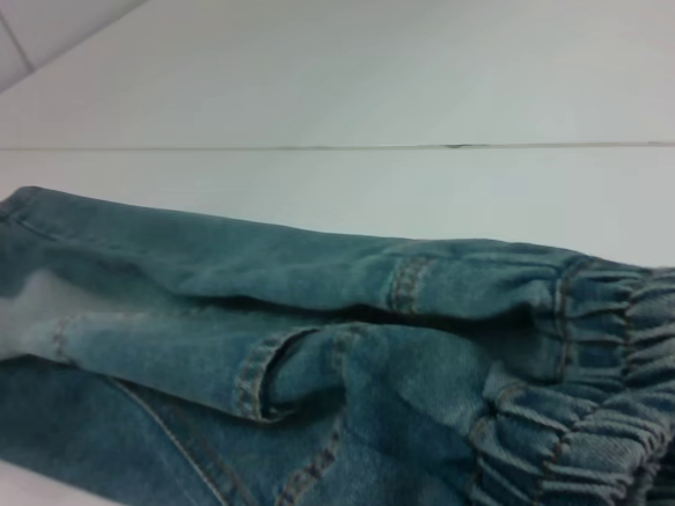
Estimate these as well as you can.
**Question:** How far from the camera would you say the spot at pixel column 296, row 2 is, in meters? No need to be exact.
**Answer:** About 0.86 m

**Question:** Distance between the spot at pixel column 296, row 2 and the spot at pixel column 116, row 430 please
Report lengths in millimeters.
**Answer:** About 670 mm

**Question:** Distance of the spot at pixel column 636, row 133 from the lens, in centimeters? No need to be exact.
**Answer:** About 39 cm

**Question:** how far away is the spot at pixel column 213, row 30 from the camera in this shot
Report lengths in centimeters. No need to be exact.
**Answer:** About 88 cm

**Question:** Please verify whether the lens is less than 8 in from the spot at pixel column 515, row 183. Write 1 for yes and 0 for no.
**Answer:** 0

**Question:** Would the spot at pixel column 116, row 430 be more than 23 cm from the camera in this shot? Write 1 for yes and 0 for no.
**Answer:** 1

